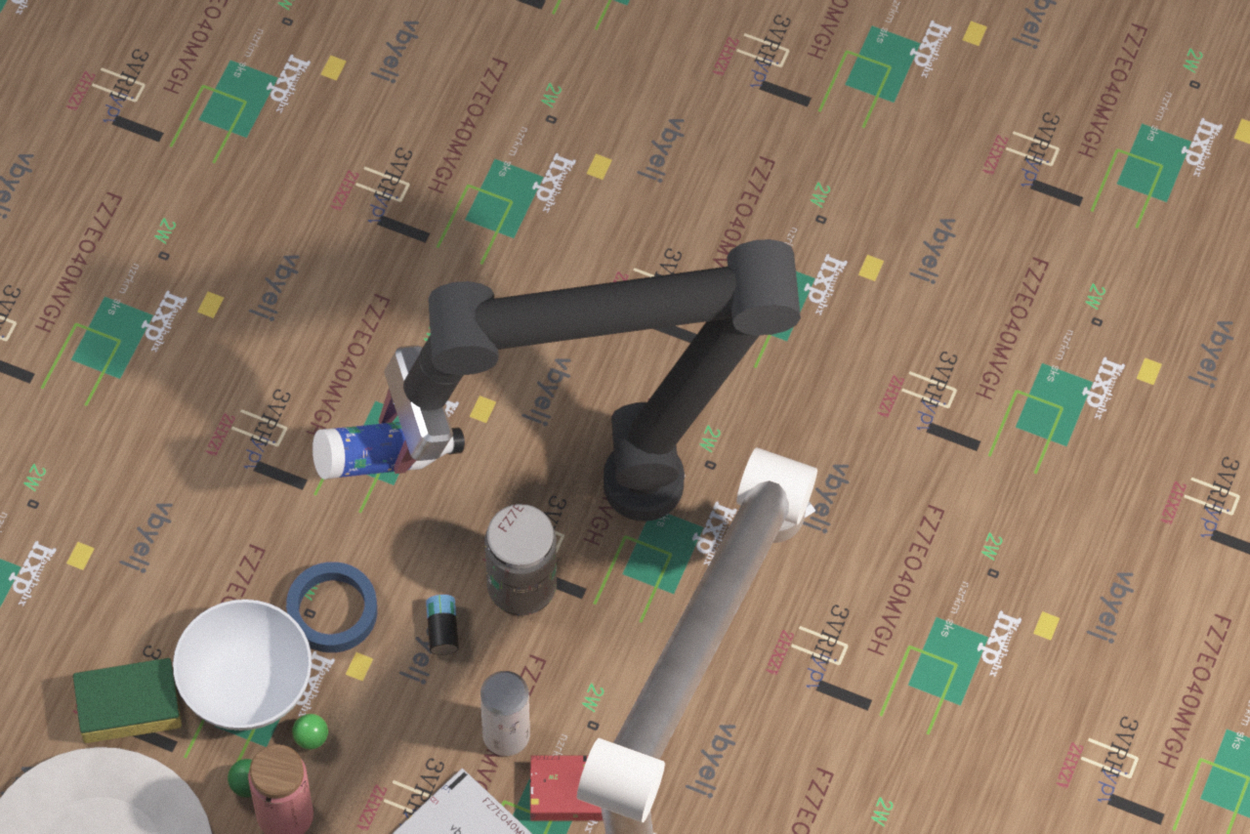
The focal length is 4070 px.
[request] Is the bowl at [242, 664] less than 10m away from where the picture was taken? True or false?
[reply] True
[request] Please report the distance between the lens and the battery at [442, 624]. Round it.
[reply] Maybe 4.6m.
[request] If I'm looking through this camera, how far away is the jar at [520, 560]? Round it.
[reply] Roughly 4.5m.
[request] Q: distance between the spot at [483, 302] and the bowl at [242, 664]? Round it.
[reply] Somewhere around 0.6m.
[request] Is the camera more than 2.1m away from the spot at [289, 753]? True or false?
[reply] True
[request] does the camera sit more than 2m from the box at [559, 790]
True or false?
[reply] True
